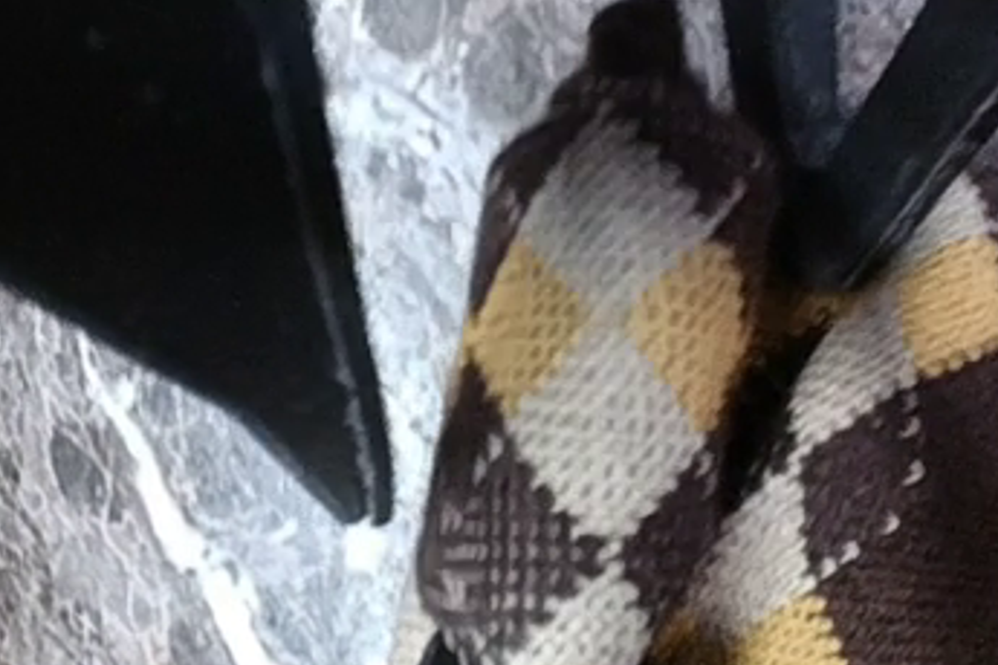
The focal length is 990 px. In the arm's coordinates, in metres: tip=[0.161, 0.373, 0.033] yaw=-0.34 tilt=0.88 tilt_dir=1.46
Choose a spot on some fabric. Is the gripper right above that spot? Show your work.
Fabric: pixel (869, 513)
Spot straight below the gripper: (582, 575)
Offset right in the picture ~ 0.031 m
Offset up in the picture ~ 0.007 m
Picture right, in the arm's axes = (cos(yaw), sin(yaw)) = (cos(-0.34), sin(-0.34)) = (0.943, -0.333)
Picture up, in the arm's axes = (-sin(yaw), cos(yaw)) = (0.333, 0.943)
Move = offset right * picture right + offset up * picture up = 0.031 * (0.943, -0.333) + 0.007 * (0.333, 0.943) = (0.032, -0.004) m
Goal = tip + move = (0.161, 0.373) + (0.032, -0.004) = (0.193, 0.369) m
Distance to move = sqrt(0.032**2 + (-0.004)**2) = 0.032 m
Lined up (within 0.02 m)? 0.032 >= 0.02, so no
